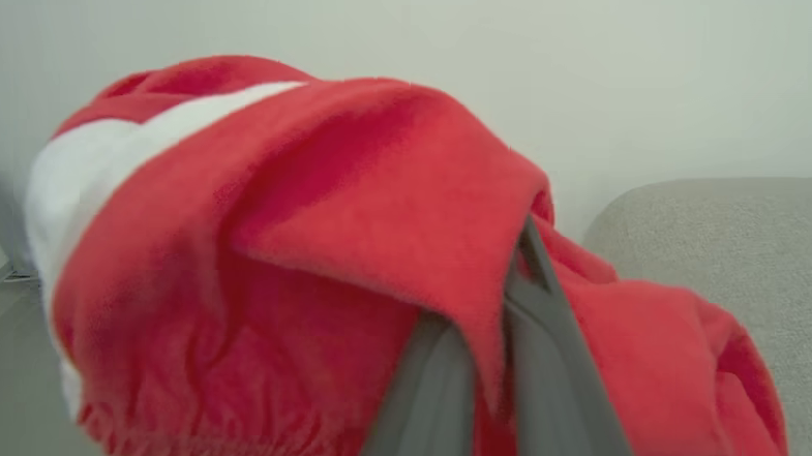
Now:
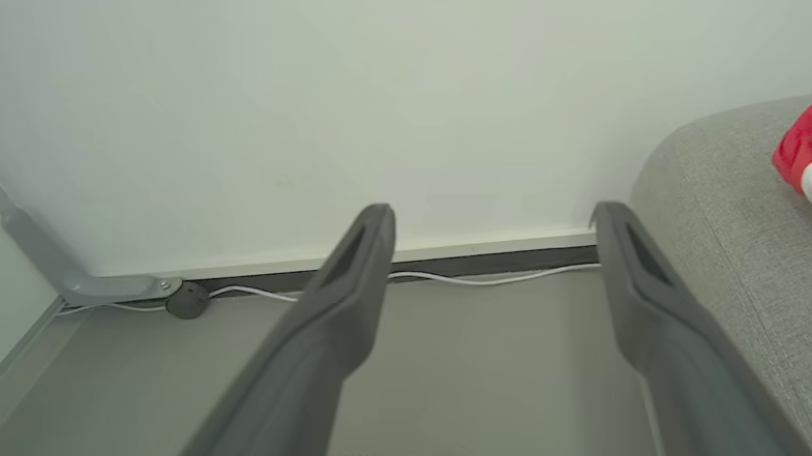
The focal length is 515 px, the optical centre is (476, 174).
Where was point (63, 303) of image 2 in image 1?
[11, 270]
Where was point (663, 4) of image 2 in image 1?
[632, 77]
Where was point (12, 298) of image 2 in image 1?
out of view
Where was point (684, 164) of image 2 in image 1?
[628, 223]
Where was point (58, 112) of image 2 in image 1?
[46, 82]
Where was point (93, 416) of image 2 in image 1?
[23, 388]
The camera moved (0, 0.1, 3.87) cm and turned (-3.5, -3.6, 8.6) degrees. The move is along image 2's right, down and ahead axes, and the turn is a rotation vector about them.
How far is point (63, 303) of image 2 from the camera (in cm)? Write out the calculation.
Match in image 1: (11, 270)
Lens distortion: too large to triangulate
Depth ≈ 75.1 cm
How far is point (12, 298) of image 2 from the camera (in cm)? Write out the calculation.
Match in image 1: out of view, so can't triangulate
Depth ≈ 68.0 cm
